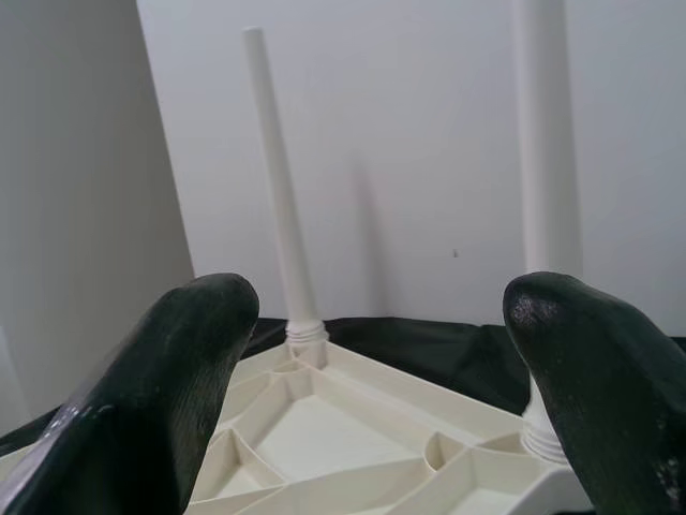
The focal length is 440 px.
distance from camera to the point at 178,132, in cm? about 81.4 cm
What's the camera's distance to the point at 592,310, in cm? about 7.4 cm
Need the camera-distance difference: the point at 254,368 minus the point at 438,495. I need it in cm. about 20.5 cm
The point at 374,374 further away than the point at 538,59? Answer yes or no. yes
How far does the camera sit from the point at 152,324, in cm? about 7.0 cm
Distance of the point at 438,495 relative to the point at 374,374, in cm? about 16.6 cm
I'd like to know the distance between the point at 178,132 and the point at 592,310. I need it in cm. about 84.8 cm
